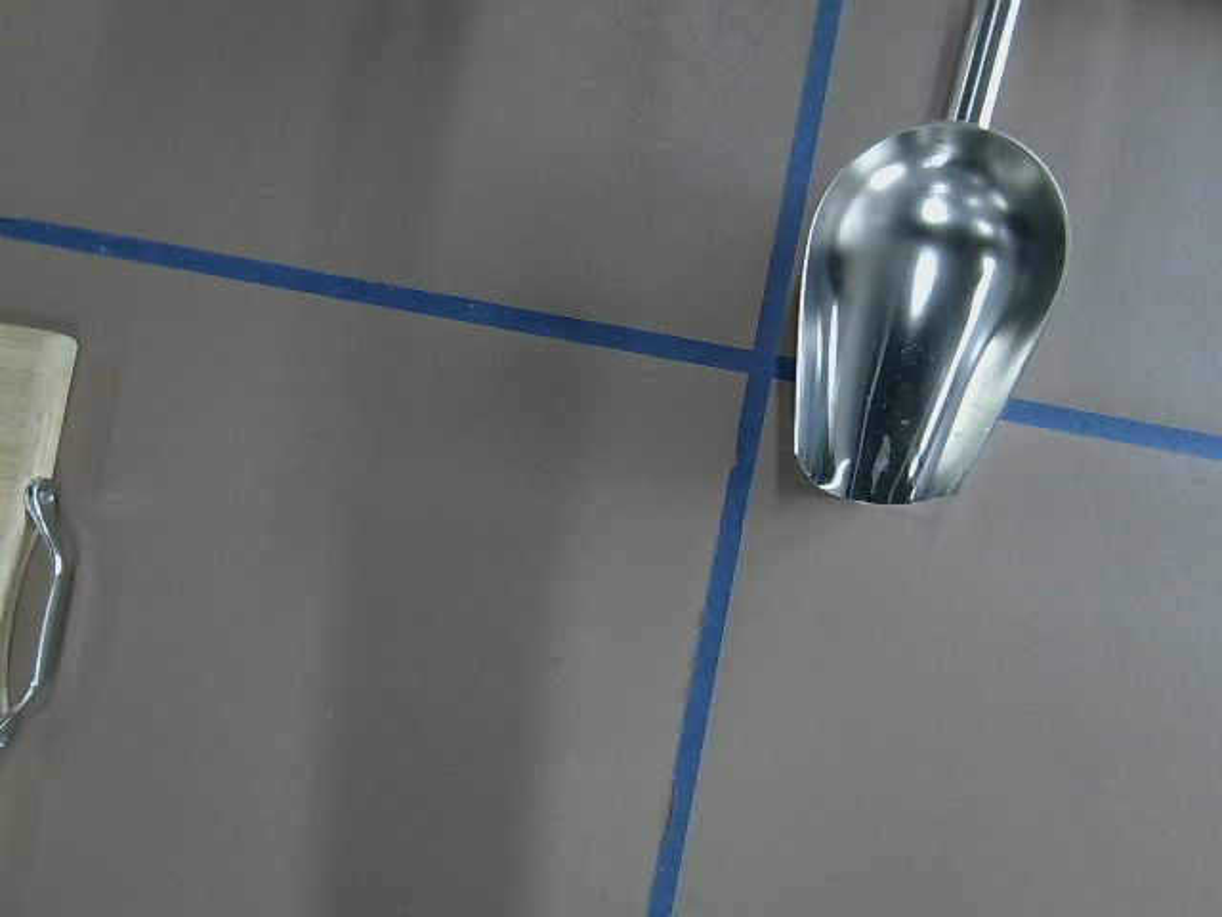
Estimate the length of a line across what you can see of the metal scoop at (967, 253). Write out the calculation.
Actual size ≈ 9.5 cm
Edge pixels: (807, 242), (1064, 261)
Size in the image = sqrt((1064 - 807)^2 + (261 - 242)^2) = 258 px
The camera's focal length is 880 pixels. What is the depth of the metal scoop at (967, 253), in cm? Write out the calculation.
Depth = focal length * actual size / size in the image = 880 * 9.5 / 258 = 32.4 cm
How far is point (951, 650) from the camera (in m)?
0.368
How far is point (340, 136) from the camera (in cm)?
38.0
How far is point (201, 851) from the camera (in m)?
0.372
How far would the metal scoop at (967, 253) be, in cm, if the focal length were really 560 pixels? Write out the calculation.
Depth = focal length * actual size / size in the image = 560 * 9.5 / 258 = 20.6 cm
